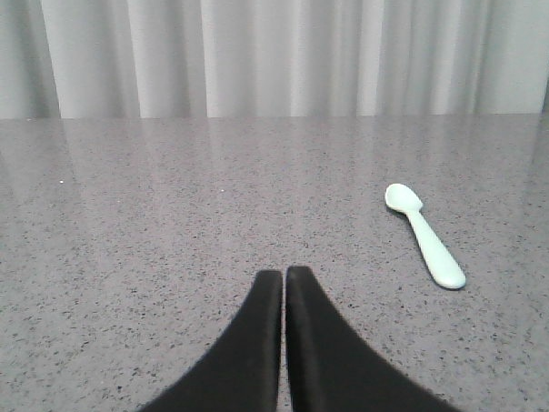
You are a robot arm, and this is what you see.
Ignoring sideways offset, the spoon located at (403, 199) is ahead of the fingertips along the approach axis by 11.3 in.
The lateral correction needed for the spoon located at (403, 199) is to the right.
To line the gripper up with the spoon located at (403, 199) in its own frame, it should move 4.8 in right and 3.9 in down.
